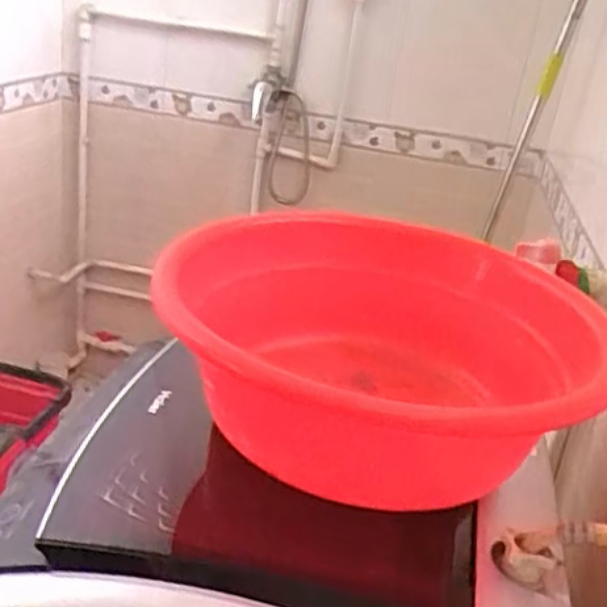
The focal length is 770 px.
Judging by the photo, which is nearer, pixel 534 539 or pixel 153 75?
pixel 534 539

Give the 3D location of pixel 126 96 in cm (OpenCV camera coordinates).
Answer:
(-47.9, -56.1, 209.0)

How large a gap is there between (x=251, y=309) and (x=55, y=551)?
327 millimetres

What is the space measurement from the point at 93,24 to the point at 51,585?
69.24 inches

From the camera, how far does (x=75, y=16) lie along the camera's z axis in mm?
2007

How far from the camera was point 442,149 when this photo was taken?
1.881 m

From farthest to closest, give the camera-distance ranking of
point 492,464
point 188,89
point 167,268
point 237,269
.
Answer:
point 188,89
point 237,269
point 167,268
point 492,464

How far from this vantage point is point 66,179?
6.998 ft

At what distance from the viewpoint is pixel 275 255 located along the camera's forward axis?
81.1 centimetres

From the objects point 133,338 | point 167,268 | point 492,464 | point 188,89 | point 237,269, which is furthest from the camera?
point 133,338

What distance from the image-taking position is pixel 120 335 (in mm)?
2355

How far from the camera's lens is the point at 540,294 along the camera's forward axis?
0.806 meters

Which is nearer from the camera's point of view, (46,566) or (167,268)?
(46,566)

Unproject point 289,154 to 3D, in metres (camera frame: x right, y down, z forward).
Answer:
(-0.037, -0.389, 2.023)

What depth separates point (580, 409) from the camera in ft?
1.842

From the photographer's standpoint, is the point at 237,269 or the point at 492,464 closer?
the point at 492,464

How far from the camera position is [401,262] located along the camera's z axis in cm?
85.0

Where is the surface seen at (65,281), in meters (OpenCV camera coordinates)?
(-0.685, -0.062, 2.194)

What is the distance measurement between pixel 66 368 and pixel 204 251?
170.5cm

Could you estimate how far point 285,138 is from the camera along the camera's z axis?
2.007 m

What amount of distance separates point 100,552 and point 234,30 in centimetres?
153.4

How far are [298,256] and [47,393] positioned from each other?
132.4 cm

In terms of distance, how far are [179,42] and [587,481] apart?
1515mm
